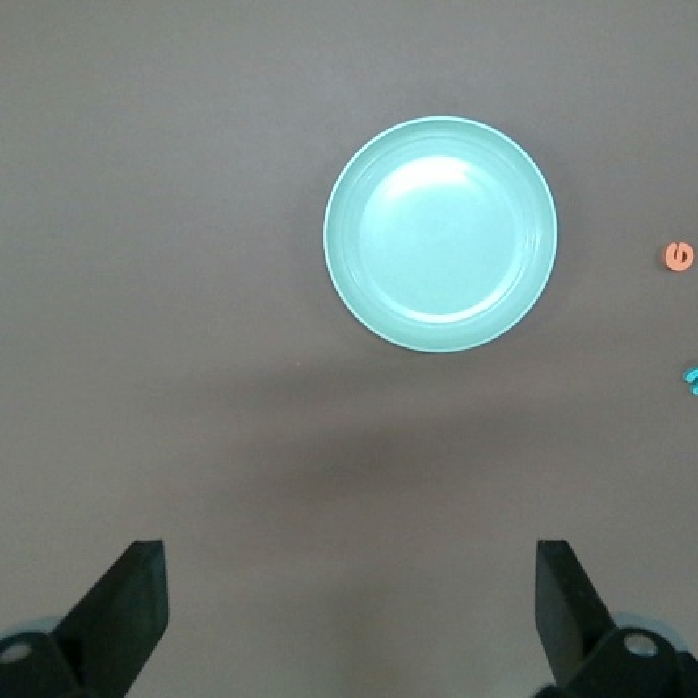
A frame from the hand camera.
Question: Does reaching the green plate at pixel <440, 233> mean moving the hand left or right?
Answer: Right, that's it.

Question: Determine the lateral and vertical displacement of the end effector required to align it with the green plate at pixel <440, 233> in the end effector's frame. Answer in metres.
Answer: Move 0.051 m right and 0.101 m up.

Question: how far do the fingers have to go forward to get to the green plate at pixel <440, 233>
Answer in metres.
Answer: About 0.391 m, forward only.

